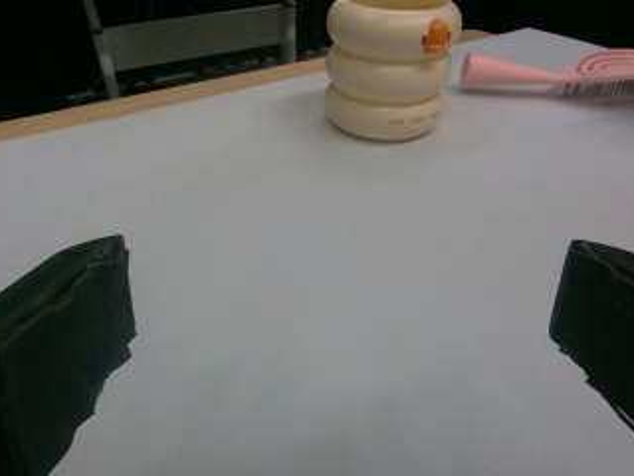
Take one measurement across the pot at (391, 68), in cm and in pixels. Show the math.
Actual size ≈ 9.6 cm
Edge pixels: (327, 70), (450, 70)
Size in pixels = 450 − 327 = 123 px
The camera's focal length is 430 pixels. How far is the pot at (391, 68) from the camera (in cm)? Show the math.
Depth = focal length × actual size / size in pixels = 430 × 9.6 / 123 = 33.6 cm
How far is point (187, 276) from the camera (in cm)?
23.8
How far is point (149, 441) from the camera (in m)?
0.168
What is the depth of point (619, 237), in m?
0.266
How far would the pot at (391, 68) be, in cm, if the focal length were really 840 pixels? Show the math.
Depth = focal length × actual size / size in pixels = 840 × 9.6 / 123 = 65.6 cm
